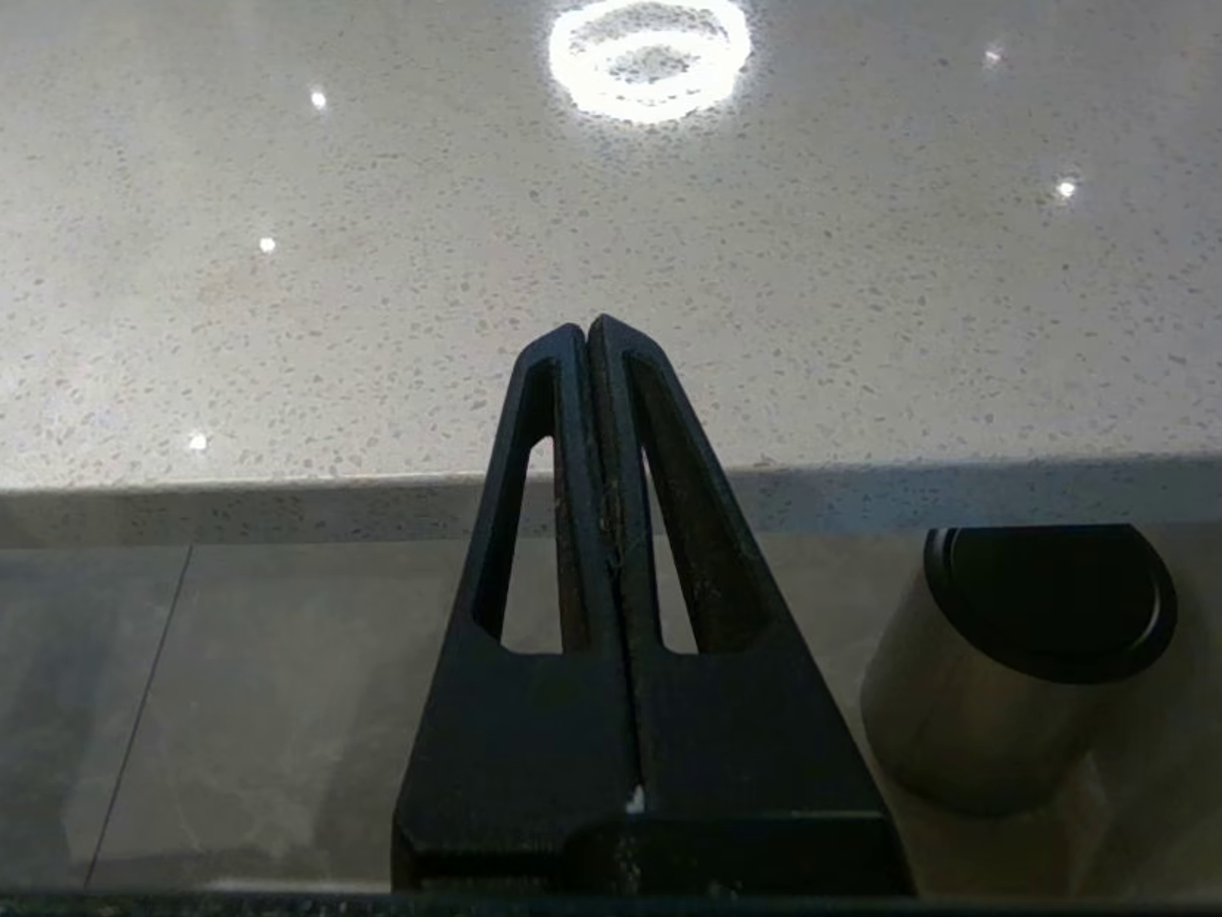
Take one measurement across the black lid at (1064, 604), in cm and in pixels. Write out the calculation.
Actual span ≈ 19.5 cm
Opposite edges: (939, 607), (1174, 602)
Apparent span = √((1174 - 939)² + (607 - 602)²) = 235 px
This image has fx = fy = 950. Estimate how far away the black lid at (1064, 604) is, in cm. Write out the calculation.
Distance from the camera = focal length · actual span / apparent span = 950 · 19.5 / 235 = 78.8 cm
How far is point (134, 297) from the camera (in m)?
0.389
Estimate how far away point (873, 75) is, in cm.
43.7
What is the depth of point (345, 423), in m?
0.329
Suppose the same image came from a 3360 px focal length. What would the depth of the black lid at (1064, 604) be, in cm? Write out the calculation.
Distance from the camera = focal length · actual span / apparent span = 3360 · 19.5 / 235 = 278.8 cm
